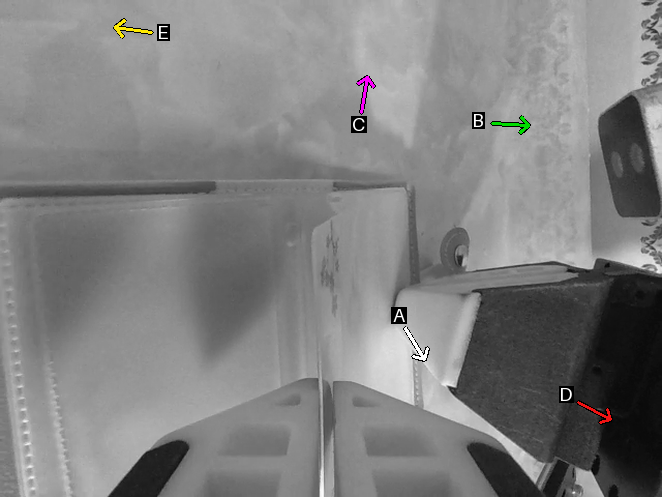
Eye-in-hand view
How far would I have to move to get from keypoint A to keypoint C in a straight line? I get 108 mm.
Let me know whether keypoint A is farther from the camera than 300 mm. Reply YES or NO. NO
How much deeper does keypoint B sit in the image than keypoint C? Keypoint B is 133 mm farther back.
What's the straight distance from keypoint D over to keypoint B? Straight line: 224 mm.
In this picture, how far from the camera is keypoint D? About 125 mm.
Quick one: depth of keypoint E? Approximately 91 mm.
